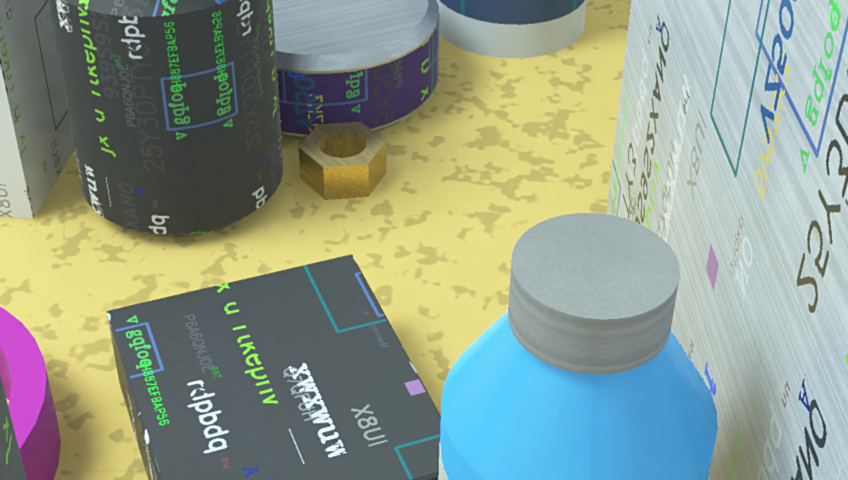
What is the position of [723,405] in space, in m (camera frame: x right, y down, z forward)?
(0.065, 0.036, 0.292)

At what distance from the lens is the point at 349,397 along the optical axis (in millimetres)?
338

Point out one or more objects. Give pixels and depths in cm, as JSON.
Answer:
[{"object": "can", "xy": [354, 61], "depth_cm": 45.9}]

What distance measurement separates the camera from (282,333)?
1.170ft

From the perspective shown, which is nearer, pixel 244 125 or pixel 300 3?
pixel 244 125

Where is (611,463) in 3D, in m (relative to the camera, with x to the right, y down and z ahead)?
(0.034, 0.040, 0.241)

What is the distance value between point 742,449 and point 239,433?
4.78 inches

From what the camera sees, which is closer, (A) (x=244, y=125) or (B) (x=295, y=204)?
(A) (x=244, y=125)

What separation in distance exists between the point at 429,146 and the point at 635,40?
0.398 ft

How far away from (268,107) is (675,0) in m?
0.15

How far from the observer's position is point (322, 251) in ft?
1.41

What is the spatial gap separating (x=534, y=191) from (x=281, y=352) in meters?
0.14

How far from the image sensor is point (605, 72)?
518 millimetres

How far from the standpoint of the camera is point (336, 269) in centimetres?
37.8

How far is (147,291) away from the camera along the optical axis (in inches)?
16.27

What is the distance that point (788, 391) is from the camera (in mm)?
248

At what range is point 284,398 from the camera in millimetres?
338
